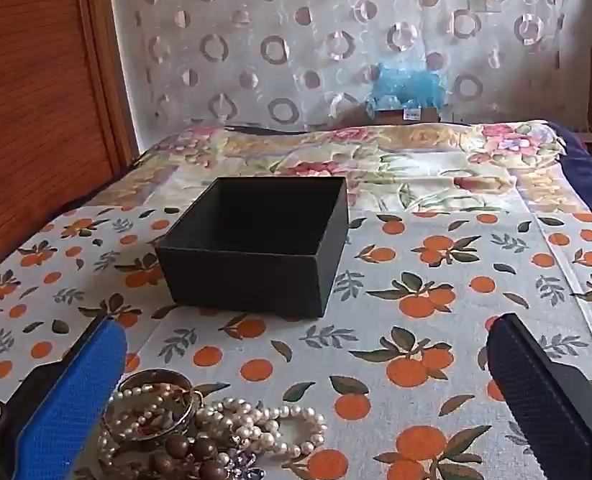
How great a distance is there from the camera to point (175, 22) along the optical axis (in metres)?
2.05

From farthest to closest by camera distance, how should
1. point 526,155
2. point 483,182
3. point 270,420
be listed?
point 526,155, point 483,182, point 270,420

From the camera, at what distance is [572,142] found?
1224 millimetres

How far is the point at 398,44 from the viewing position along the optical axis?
76.94 inches

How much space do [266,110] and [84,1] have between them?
47.36 inches

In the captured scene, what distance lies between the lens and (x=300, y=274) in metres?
0.30

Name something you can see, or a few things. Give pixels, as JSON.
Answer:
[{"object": "open black box", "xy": [257, 244]}]

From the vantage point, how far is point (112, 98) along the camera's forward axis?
1370mm

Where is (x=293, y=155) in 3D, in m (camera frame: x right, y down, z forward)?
(-0.007, -0.270, 1.404)

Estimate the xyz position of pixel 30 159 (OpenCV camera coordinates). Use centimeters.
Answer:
(-72.4, -20.1, 103.7)

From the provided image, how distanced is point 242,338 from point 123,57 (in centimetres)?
235.4

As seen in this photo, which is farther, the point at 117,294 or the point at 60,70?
the point at 60,70

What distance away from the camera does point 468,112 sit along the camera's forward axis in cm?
200.3

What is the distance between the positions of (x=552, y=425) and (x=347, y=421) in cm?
18.7

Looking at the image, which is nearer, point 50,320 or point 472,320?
point 472,320

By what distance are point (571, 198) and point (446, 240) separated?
799 millimetres

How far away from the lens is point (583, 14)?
63.68 inches

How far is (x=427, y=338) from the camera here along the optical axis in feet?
0.96
